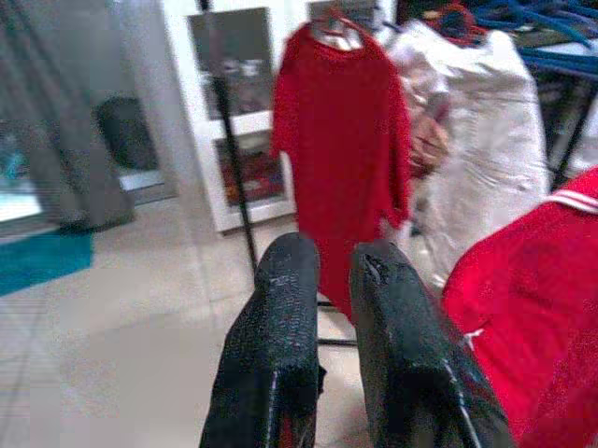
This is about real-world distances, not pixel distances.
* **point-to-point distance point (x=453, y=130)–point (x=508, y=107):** 10cm.
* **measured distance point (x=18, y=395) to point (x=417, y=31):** 126cm.
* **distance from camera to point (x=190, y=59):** 108cm.
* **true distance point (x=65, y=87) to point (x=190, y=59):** 46cm.
